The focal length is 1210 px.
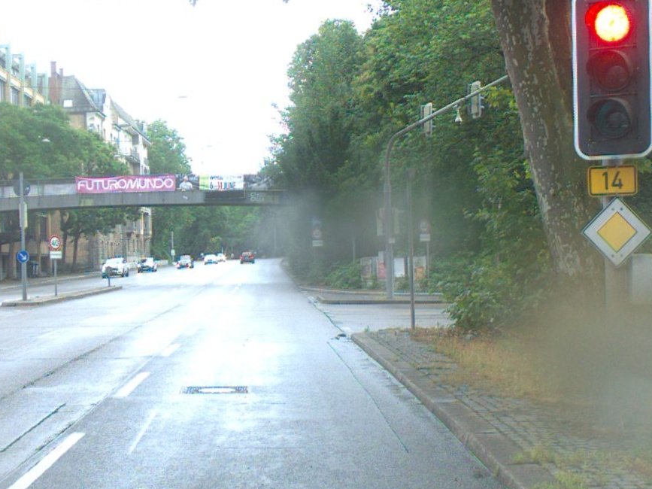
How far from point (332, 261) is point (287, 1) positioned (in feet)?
116

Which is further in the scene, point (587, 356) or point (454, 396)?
point (587, 356)

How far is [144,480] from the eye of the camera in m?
8.56

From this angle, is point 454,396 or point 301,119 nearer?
point 454,396

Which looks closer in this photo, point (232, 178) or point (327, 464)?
point (327, 464)

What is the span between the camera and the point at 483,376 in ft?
45.6

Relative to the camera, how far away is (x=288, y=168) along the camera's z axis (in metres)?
64.2

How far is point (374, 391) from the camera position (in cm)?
1406

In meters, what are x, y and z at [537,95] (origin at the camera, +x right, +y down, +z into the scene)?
(3.91, -2.62, 22.74)

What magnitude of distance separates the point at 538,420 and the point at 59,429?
4362mm

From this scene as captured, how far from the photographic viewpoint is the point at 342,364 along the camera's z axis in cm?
1763

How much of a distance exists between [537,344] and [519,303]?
428 centimetres

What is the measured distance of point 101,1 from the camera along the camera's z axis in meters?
19.1

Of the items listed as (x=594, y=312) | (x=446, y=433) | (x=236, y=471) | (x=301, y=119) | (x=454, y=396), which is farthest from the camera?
(x=301, y=119)

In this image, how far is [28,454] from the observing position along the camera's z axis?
955 cm

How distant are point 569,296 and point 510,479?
14.2 m

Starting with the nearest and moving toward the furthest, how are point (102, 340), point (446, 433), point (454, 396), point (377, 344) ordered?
point (446, 433), point (454, 396), point (377, 344), point (102, 340)

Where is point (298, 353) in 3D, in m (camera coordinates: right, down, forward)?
(-0.45, 1.69, 19.81)

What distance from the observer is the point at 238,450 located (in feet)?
31.8

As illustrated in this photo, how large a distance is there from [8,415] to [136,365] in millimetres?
5777

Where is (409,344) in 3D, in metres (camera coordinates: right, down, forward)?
(1.32, 1.53, 19.41)

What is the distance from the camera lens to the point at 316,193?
6355cm

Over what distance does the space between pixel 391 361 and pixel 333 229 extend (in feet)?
147
